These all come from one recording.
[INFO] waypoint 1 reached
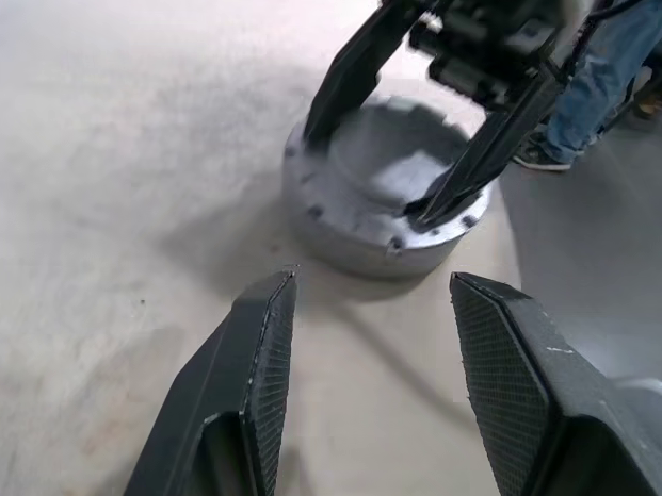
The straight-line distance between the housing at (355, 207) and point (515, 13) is 3.8 inches.
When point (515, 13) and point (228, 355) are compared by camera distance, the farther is point (515, 13).
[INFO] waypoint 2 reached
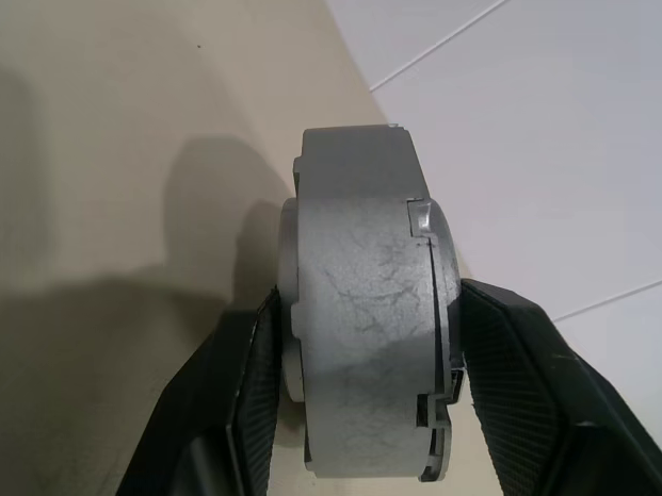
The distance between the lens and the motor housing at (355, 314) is 3.3 inches.
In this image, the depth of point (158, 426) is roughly 2.4 inches.
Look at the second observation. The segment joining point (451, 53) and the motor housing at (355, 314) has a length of 22.0 inches.
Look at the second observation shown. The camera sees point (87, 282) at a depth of 3.5 inches.
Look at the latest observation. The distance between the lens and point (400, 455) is 3.5 inches.
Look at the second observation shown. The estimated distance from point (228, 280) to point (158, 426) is 2.6 inches.
